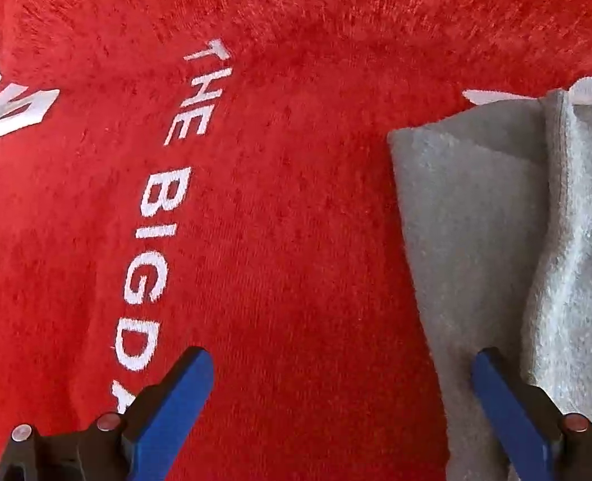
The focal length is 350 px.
In this photo, of the spot at (547, 416) and the spot at (314, 230), the more distant one is the spot at (314, 230).
The spot at (254, 19) lies at a distance from the spot at (314, 230) of about 4.6 in.
The camera depth at the spot at (279, 54) is 7.5 in.
The distance from the camera to the spot at (183, 14) is 5.9 in.
The distance between the camera and the spot at (180, 398) comes out to 3.7 in.
As the crow flies, the spot at (183, 14) to the spot at (279, 54) is 2.6 in.
The image puts the spot at (357, 79) at a depth of 7.1 in.
